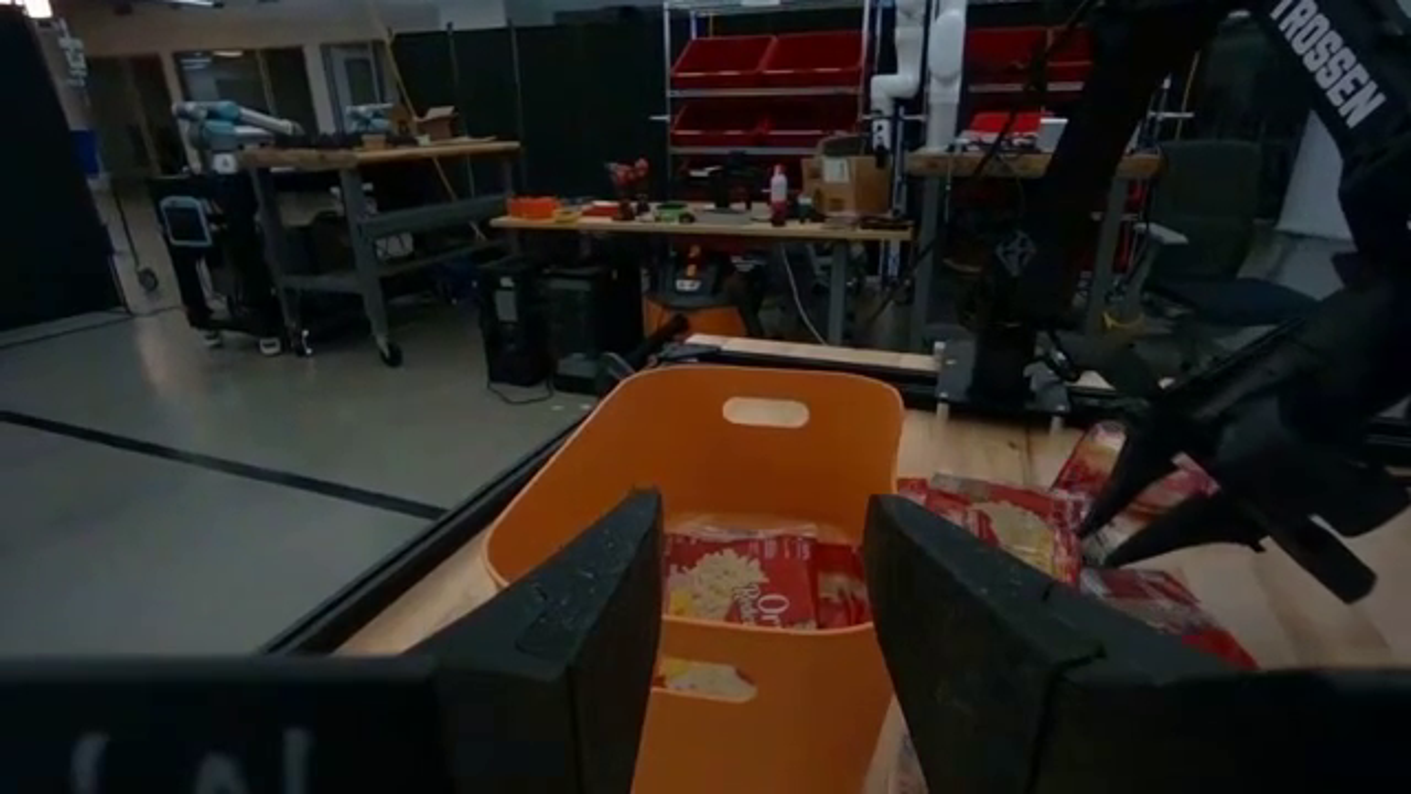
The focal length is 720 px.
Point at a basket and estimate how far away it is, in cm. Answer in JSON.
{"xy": [717, 65], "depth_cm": 347.9}
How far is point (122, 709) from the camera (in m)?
0.034
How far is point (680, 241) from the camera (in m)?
2.917
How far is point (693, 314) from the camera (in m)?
2.839
